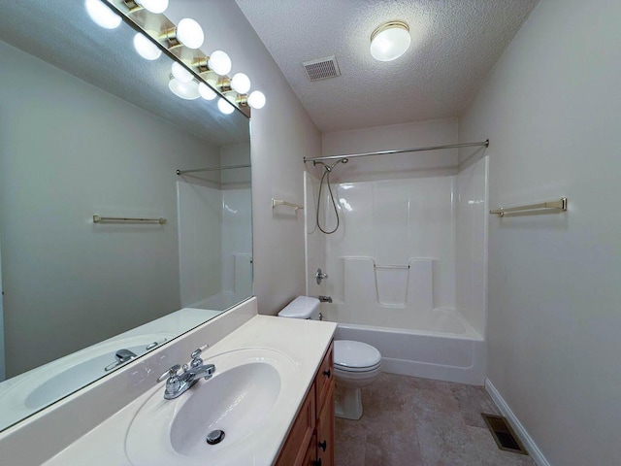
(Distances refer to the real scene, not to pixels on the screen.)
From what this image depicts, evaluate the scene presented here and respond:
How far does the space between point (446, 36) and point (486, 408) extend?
2.56 metres

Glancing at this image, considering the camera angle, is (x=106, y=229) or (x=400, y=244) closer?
(x=106, y=229)

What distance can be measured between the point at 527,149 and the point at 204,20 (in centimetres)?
186

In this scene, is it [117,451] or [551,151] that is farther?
[551,151]

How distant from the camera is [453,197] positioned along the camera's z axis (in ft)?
8.43

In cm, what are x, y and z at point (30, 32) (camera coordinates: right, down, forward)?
(-65, -47, 53)

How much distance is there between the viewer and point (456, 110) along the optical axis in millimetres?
2371

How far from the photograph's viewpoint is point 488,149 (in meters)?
1.85

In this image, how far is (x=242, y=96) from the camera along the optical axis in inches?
50.3

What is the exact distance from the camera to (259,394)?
2.68ft

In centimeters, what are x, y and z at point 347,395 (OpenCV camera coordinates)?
(27, 117, 164)

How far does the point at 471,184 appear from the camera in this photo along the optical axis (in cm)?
218

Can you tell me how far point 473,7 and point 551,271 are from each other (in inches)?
58.4

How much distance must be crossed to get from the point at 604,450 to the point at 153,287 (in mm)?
1840

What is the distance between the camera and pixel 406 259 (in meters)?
2.71

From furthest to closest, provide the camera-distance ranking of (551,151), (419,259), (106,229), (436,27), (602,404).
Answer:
(419,259), (436,27), (551,151), (602,404), (106,229)

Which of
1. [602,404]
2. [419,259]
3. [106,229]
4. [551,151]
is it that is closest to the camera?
[106,229]

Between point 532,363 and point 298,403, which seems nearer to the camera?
point 298,403

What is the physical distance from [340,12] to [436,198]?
2027 millimetres

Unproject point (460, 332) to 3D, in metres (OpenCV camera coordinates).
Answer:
(1.37, 0.91, 2.09)

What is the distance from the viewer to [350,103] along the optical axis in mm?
2205

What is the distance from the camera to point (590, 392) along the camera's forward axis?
37.4 inches

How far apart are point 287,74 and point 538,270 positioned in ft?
6.89
